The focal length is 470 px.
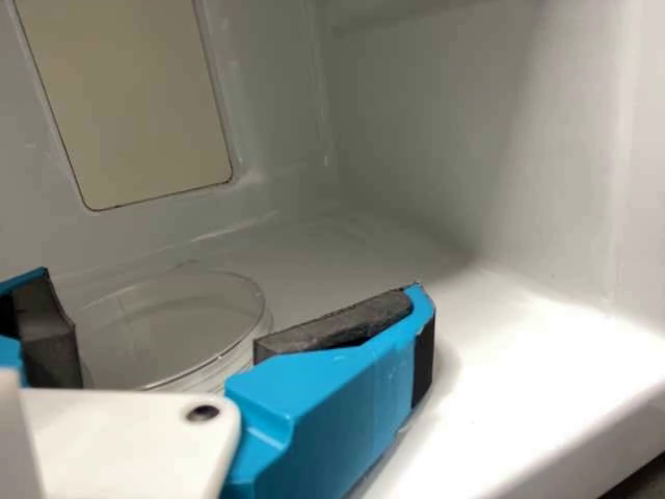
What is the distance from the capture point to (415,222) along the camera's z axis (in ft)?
0.756
